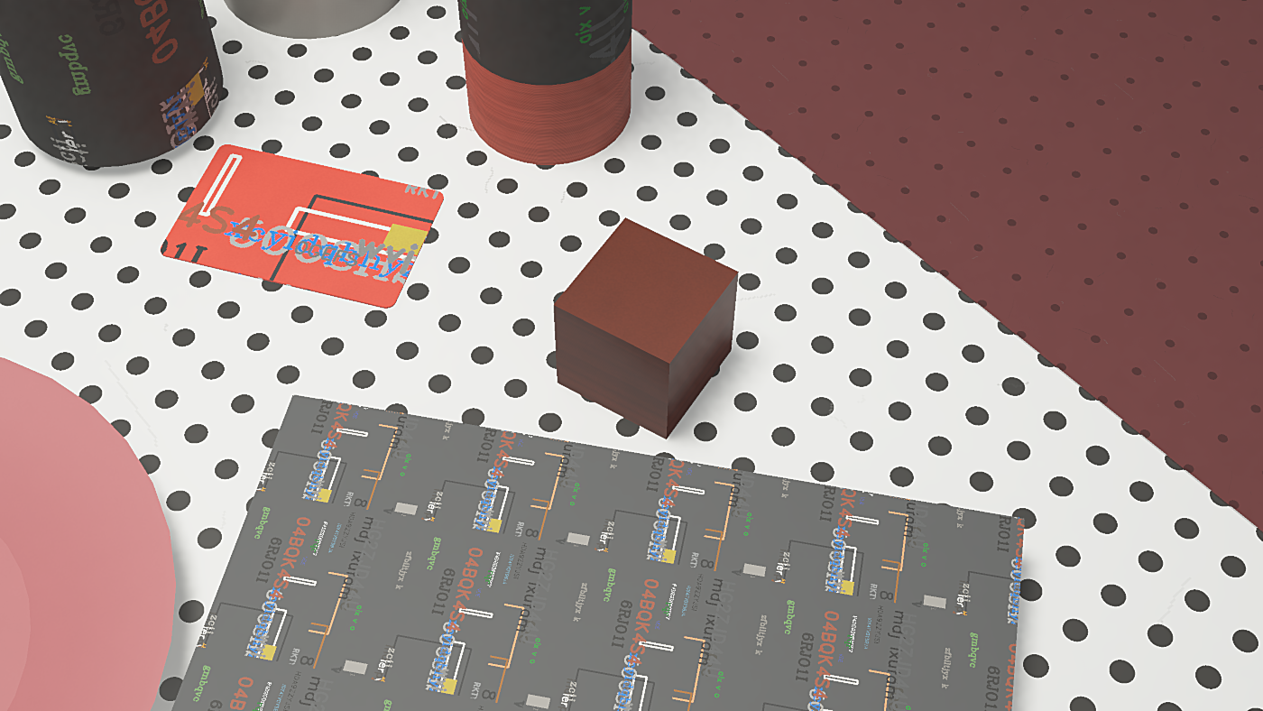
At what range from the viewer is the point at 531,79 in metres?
0.568

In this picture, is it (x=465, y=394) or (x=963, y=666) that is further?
(x=465, y=394)

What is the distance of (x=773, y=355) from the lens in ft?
1.816

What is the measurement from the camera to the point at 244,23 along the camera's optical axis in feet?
2.114

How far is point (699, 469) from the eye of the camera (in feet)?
1.642

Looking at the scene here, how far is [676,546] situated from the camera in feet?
1.592

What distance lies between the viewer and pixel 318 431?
0.508 metres

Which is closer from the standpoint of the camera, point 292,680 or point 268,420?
point 292,680

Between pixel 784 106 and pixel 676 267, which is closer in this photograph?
pixel 676 267

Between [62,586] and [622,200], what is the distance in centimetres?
22.8

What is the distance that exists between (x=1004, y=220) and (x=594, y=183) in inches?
49.67

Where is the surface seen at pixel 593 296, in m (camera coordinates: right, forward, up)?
(-0.012, 0.515, 0.018)

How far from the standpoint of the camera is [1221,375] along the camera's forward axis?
167.0cm

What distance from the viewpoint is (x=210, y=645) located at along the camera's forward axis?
1.528 feet

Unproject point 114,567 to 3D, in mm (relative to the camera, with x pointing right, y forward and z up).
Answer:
(-151, 490, -62)

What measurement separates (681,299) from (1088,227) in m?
1.358
